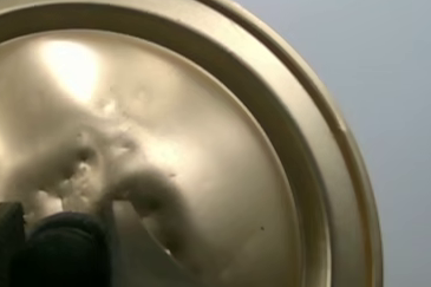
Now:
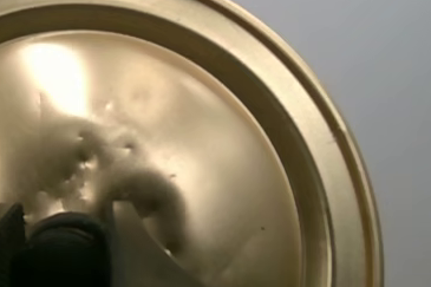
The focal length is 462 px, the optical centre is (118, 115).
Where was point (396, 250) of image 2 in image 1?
out of view
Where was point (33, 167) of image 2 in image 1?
moved
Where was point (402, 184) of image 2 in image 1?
out of view
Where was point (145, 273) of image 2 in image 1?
on the gripper
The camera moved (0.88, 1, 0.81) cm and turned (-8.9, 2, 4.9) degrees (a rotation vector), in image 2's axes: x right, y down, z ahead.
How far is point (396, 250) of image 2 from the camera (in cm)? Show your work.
In image 1: out of view, so can't triangulate
Depth by eye ≈ 47.1 cm
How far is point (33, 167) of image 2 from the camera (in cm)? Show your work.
In image 1: it moved, so can't triangulate
Depth by eye ≈ 14.9 cm
